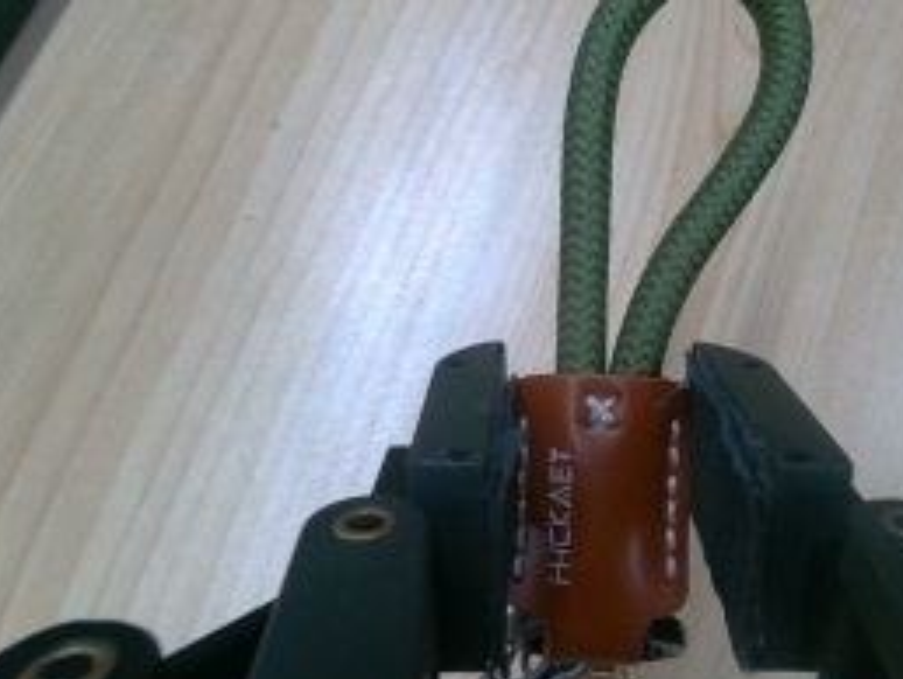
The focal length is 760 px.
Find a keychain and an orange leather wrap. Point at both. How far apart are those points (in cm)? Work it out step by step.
Keychain: at (596, 628), depth ≈ 9.1 cm
Orange leather wrap: at (596, 579), depth ≈ 9.1 cm
Difference across the image ≈ 0.6 cm
Depth difference = 9.1 − 9.1 = 0.0 cm
Straight-line distance = √(difference across the image² + depth difference²) = √(0.6² + 0.0²) = 0.6 cm
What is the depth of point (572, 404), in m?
0.092
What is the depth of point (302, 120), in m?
0.195
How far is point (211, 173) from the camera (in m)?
0.191
